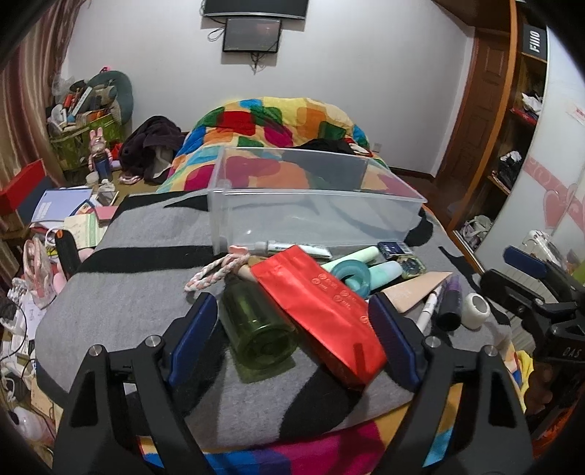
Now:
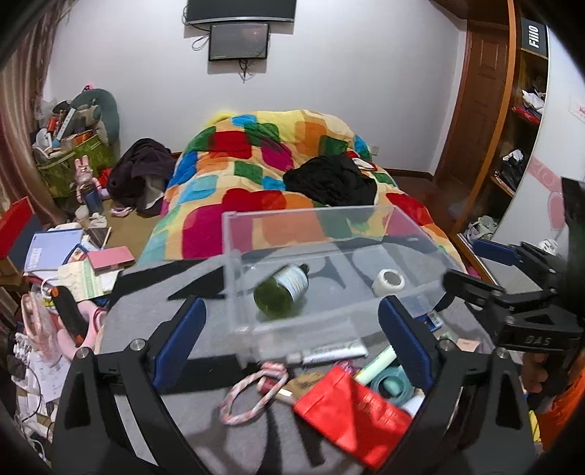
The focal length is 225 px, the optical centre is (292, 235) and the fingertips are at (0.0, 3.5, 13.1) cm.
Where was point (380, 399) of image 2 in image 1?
[336, 280]
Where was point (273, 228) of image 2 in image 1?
[261, 170]
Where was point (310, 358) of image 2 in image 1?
[274, 245]
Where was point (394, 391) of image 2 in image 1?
[355, 287]
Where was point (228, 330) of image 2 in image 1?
[209, 231]
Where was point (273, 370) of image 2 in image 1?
[239, 251]
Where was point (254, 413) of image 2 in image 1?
[215, 278]
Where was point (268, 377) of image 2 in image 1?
[234, 257]
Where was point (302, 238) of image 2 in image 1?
[286, 184]
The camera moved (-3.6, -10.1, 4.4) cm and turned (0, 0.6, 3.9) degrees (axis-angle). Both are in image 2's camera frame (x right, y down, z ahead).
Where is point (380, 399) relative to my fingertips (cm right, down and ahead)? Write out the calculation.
Match in image 1: (336, 280)
Lens distortion: too large to triangulate
Depth ≈ 13.8 cm
Right of the camera ≈ 7.2 cm
Down from the camera ≈ 13.5 cm
From the fingertips = (right, down, depth) - fingertips = (7.2, 13.5, 13.8) - (0.0, 3.5, 13.1) = (7.2, 10.0, 0.7) cm
Between the fingers? no
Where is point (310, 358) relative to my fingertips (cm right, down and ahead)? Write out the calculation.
Match in image 1: (274, 245)
Lens distortion: too large to triangulate
Depth ≈ 18.3 cm
Right of the camera ≈ 1.6 cm
Down from the camera ≈ 11.2 cm
From the fingertips = (right, down, depth) - fingertips = (1.6, 11.2, 18.3) - (0.0, 3.5, 13.1) = (1.6, 7.7, 5.2) cm
Between the fingers? no
